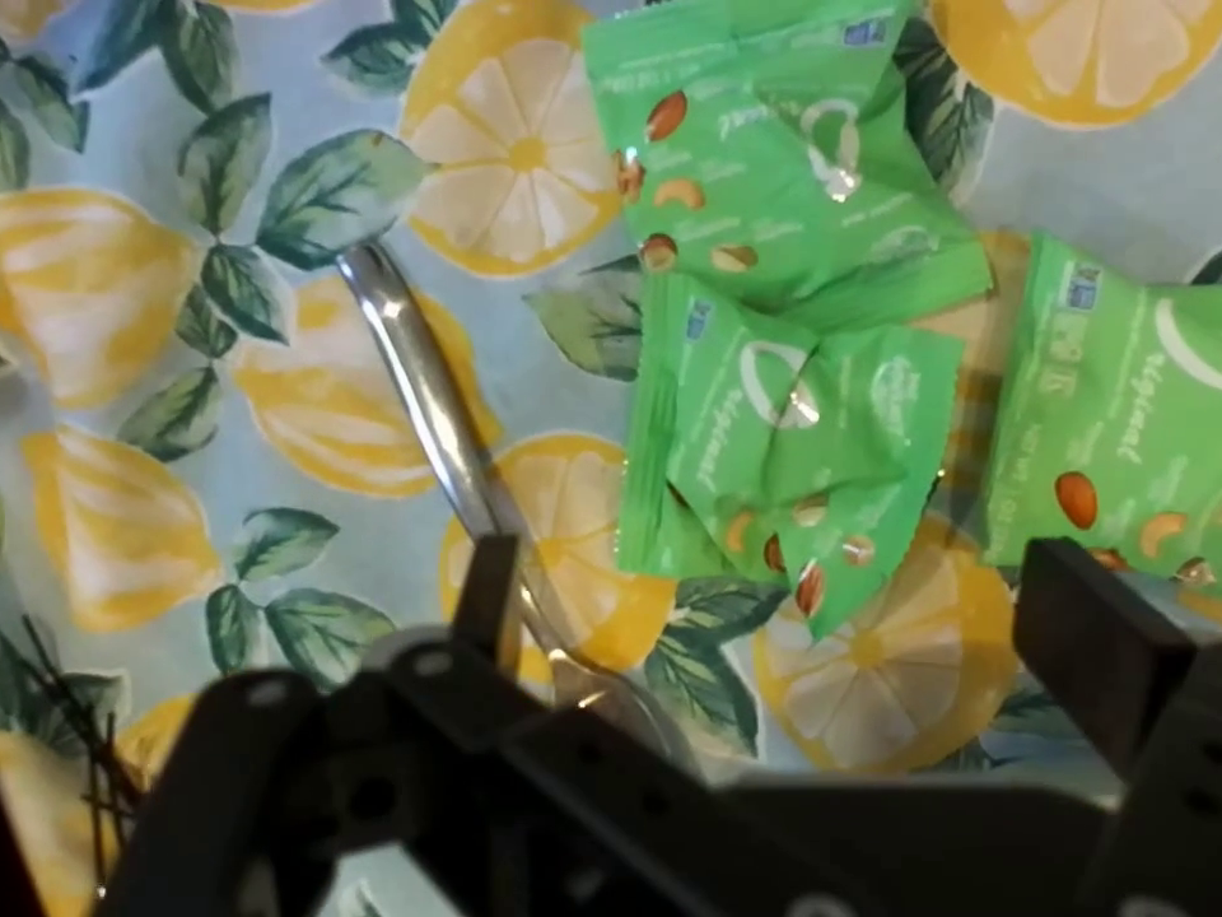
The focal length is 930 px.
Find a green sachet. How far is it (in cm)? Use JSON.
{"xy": [1198, 396], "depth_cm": 22.1}
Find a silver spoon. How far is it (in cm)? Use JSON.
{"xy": [587, 685], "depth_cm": 28.6}
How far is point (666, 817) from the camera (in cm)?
8.3
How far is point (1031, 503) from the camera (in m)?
0.24
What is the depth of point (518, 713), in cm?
10.0
